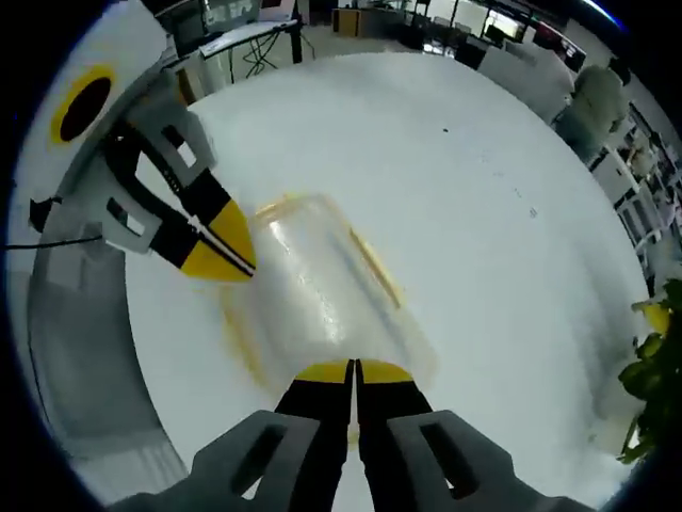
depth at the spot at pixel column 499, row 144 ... 34cm
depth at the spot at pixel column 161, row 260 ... 23cm
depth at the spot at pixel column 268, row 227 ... 25cm
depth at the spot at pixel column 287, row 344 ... 20cm
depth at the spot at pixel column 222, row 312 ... 21cm
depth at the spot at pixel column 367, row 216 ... 25cm
